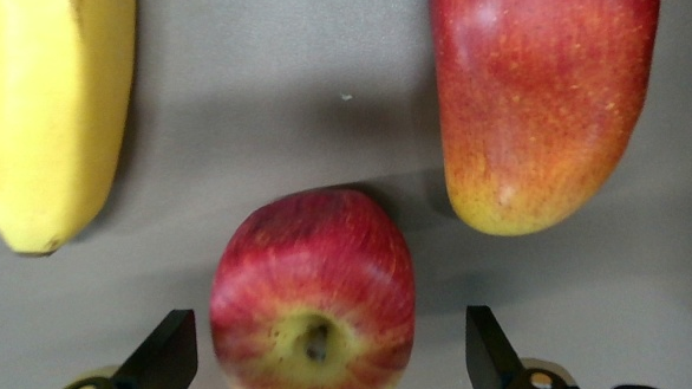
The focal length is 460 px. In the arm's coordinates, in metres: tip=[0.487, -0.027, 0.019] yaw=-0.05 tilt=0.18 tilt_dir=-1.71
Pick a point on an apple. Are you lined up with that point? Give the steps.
Apple: pixel (313, 305)
Going straight down, the gripper lands at: (333, 317)
Error right in the image ≈ -0.002 m
Error up in the image ≈ 0.025 m
Image right, in the arm's axes = (cos(yaw), sin(yaw)) = (cos(-0.05), sin(-0.05)) = (0.999, -0.050)
Image up, in the arm's axes = (-sin(yaw), cos(yaw)) = (0.050, 0.999)
Move = error right × image right + error up × image up = -0.002 × (0.999, -0.050) + 0.025 × (0.050, 0.999) = (-0.001, 0.025) m
New position = tip + move = (0.487, -0.027) + (-0.001, 0.025) = (0.486, -0.002) m
Distance to move = √((-0.001)² + 0.025²) = 0.025 m
Lined up (within 0.02 m)? 0.025 ≥ 0.02, so no
